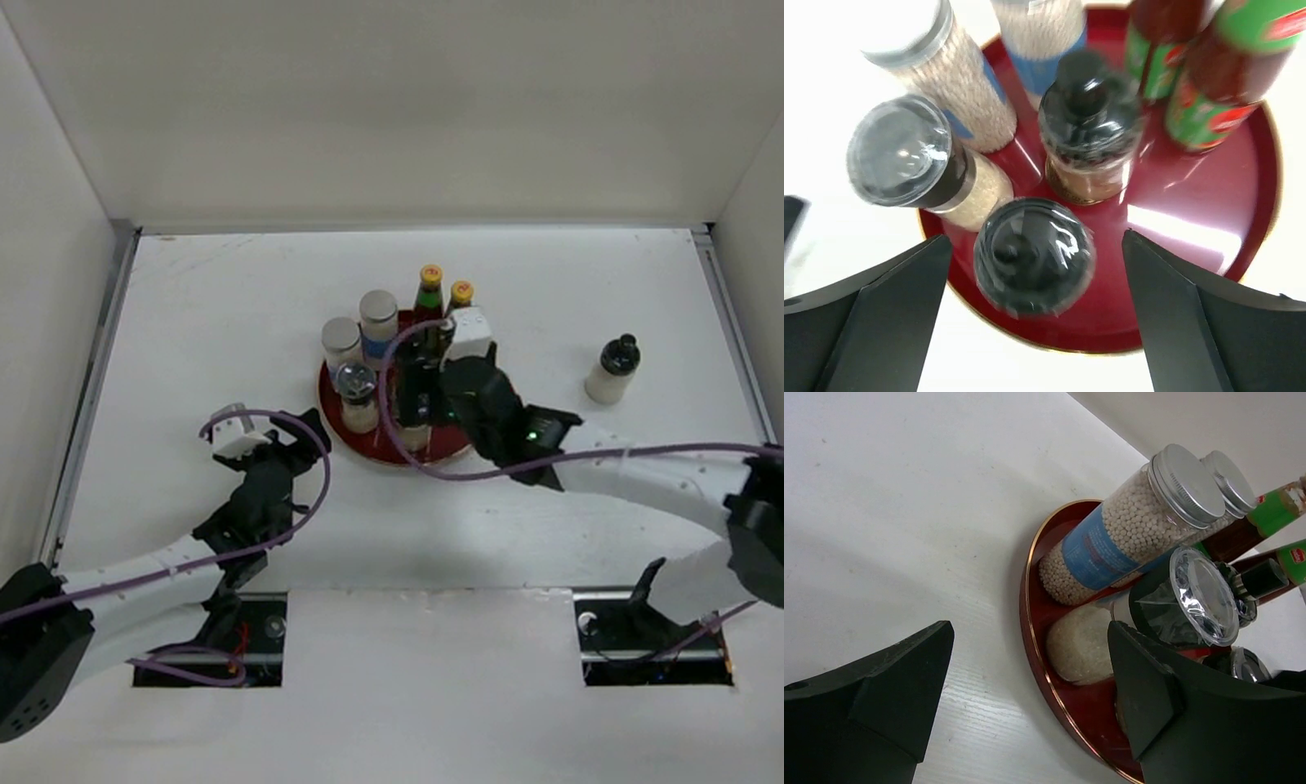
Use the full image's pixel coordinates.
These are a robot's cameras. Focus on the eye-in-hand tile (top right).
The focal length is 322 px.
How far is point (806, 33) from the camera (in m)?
0.384
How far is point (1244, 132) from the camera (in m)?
0.267
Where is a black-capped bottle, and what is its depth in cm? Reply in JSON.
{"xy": [1033, 255], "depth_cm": 16.0}
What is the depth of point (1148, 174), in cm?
27.6
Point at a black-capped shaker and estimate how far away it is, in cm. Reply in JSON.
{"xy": [1088, 123], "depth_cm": 16.8}
